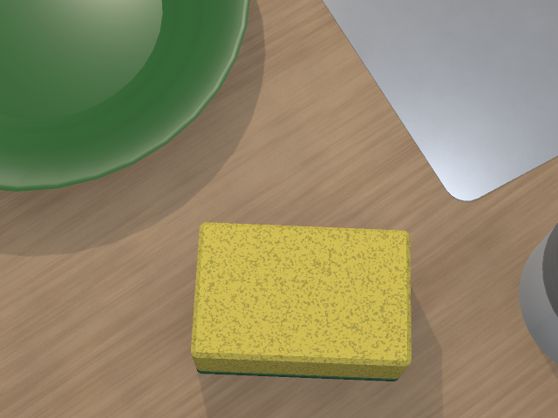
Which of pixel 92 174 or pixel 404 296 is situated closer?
pixel 404 296

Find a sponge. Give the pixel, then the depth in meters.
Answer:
(302, 302), 0.409 meters

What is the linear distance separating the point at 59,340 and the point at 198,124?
12.5cm

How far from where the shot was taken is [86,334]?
1.450 ft

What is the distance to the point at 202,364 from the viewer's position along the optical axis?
41.5 centimetres

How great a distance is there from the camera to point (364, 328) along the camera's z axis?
0.405 meters

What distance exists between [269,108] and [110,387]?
157 millimetres

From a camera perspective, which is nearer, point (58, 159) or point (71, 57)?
point (58, 159)

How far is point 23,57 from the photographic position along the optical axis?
48.6cm

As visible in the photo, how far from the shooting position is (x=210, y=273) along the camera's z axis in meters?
0.412

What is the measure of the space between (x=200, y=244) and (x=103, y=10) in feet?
0.498

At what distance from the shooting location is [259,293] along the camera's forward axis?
41.0 centimetres

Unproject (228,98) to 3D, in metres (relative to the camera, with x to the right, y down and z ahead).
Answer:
(-0.025, -0.055, 0.485)

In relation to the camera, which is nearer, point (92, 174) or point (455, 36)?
point (92, 174)

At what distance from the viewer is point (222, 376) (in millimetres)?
437

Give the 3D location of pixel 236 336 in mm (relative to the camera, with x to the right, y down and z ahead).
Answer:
(-18, 53, 403)

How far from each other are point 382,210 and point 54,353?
168 millimetres

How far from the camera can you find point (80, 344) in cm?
44.0
